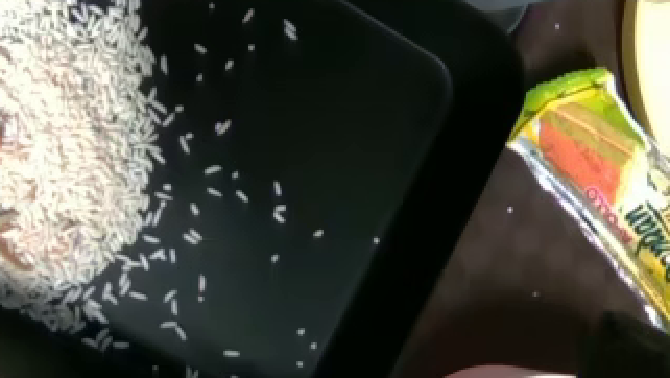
**Question:** In this picture, the snack wrapper at pixel 595,161 is left of the gripper or right?
**Answer:** right

**Question:** Relative to the hand, does the black tray at pixel 374,107 fall on the left or right?
**Answer:** right

**Question:** How far forward until the jaws are level with the black tray at pixel 374,107? (Unit: centimetres)
**Answer:** 18.3

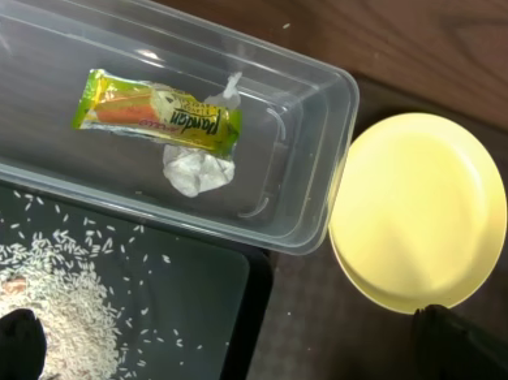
**Question:** In this picture, the white tissue at pixel 197,172 is left of the gripper or right?
**Answer:** left

**Question:** Relative to the hand, does the black tray at pixel 202,294 fall on the left or right?
**Answer:** left

**Question:** How far forward until the jaws are level with the white tissue at pixel 197,172? (Unit: centimetres)
**Answer:** 23.9

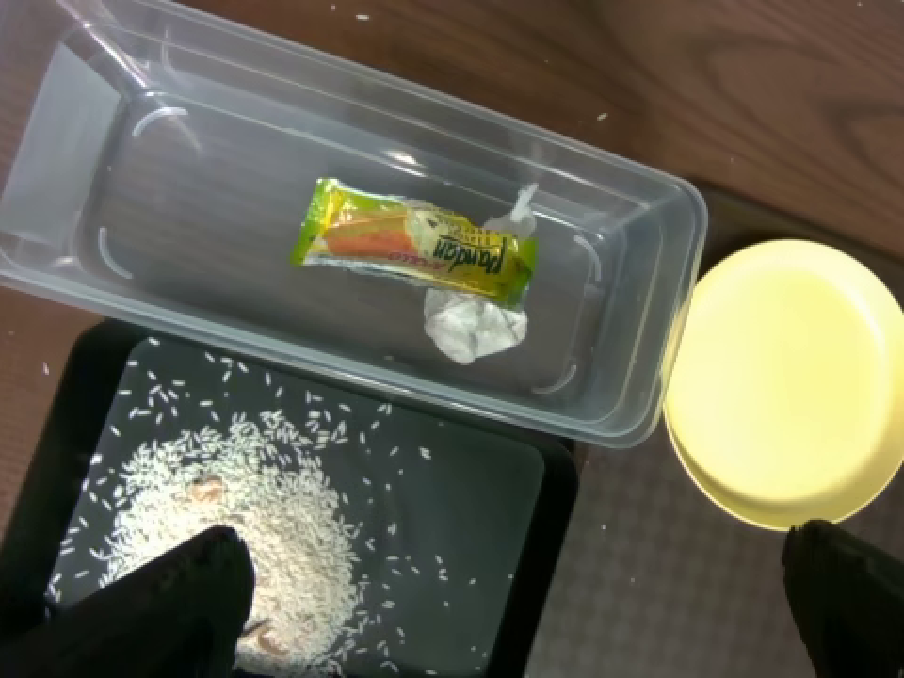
**Question:** In this picture, the black tray at pixel 481,500 is left of the gripper or right?
**Answer:** left

**Question:** Relative to the hand, does the snack wrapper at pixel 392,236 fall on the left or right?
**Answer:** left

**Question:** How far forward until the jaws are level with the black tray at pixel 481,500? (Unit: centimetres)
**Answer:** 22.2

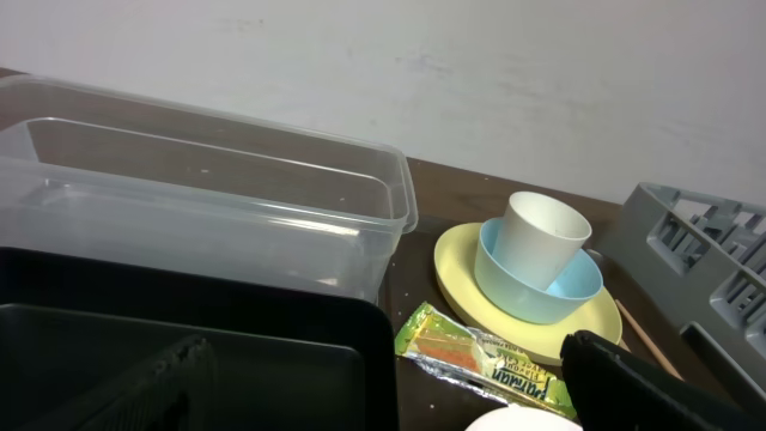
**Question:** In this picture, the black tray at pixel 93,313 is left of the gripper or right?
**Answer:** left

**Question:** Relative to the hand, does the snack wrapper at pixel 461,353 fall on the left or right?
**Answer:** right

**Question:** How far forward until the jaws are level with the black tray at pixel 93,313? (Unit: centimetres)
**Answer:** 13.4

